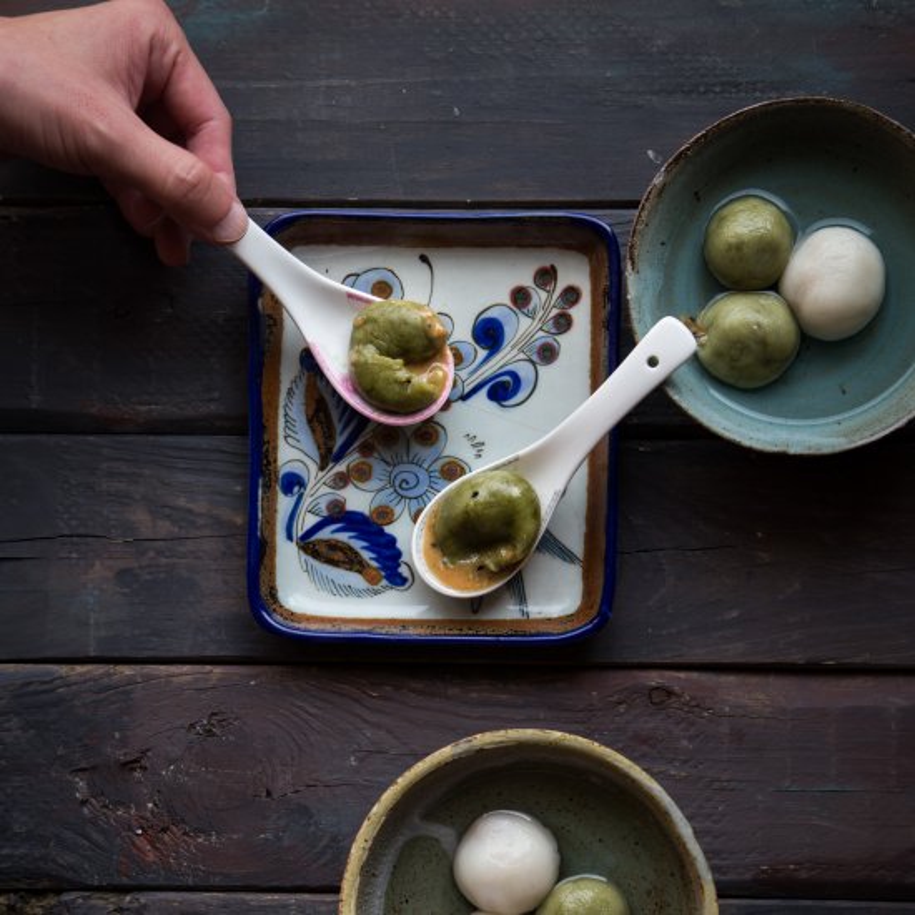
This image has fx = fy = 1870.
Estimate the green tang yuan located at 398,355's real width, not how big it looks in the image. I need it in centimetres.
3.6 cm
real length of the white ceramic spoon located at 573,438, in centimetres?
13.1 cm
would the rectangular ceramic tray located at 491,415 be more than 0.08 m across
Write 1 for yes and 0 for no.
1
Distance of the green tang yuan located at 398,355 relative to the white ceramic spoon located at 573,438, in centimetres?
7.2 cm
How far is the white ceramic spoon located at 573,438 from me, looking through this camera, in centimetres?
68.3 cm
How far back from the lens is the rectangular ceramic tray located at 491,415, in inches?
28.0 in
